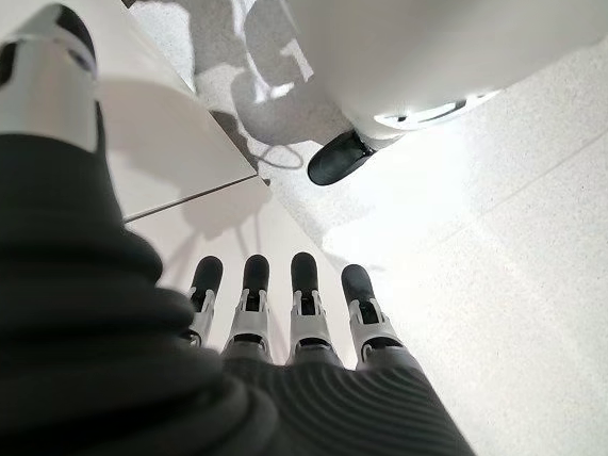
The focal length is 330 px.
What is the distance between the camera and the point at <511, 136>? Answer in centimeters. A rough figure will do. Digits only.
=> 63
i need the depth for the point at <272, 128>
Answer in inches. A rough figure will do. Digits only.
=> 22
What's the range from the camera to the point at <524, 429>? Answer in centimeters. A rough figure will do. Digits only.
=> 74
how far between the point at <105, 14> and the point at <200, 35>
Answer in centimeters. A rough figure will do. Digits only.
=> 18
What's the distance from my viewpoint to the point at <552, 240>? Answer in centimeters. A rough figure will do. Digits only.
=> 66
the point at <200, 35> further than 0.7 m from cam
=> no
